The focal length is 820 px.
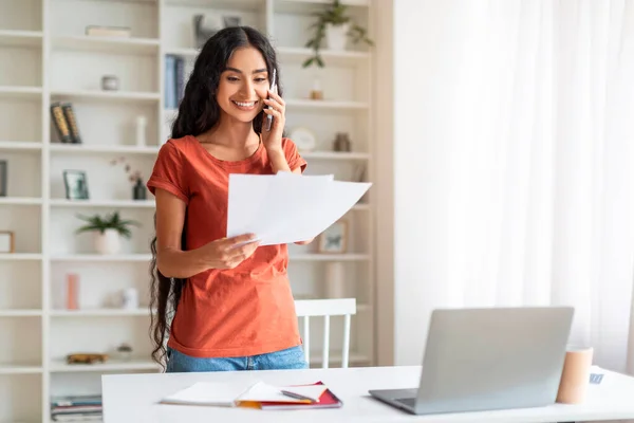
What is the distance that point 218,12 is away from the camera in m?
4.25

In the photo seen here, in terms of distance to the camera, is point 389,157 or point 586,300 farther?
point 389,157

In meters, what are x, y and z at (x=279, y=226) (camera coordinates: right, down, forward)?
(-0.08, 0.03, 1.66)

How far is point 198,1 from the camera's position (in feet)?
13.6

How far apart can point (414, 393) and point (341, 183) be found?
424 millimetres

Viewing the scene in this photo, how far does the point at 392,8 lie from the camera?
3.93 meters

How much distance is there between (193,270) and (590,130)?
6.12 feet

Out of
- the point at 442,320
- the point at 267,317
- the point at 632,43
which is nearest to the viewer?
the point at 442,320

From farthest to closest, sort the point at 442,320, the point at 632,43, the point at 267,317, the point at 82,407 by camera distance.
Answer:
the point at 82,407 > the point at 632,43 > the point at 267,317 > the point at 442,320

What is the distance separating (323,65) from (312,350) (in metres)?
1.49

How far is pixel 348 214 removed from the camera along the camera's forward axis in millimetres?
4418

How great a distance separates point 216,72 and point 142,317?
255 cm

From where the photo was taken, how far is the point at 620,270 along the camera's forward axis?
2.87m

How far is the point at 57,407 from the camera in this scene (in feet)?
12.8

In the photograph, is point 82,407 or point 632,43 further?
point 82,407

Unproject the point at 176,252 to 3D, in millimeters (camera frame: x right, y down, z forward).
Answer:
(-309, 90, 1806)

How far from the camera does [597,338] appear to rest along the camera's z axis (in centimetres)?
293

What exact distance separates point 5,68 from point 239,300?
9.01ft

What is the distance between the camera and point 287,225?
1.67m

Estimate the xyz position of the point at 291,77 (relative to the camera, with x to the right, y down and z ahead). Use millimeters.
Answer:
(-138, -713, 4355)

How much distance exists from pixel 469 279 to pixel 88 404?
6.29ft

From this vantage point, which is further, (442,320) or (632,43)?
(632,43)

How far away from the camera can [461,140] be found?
3883mm
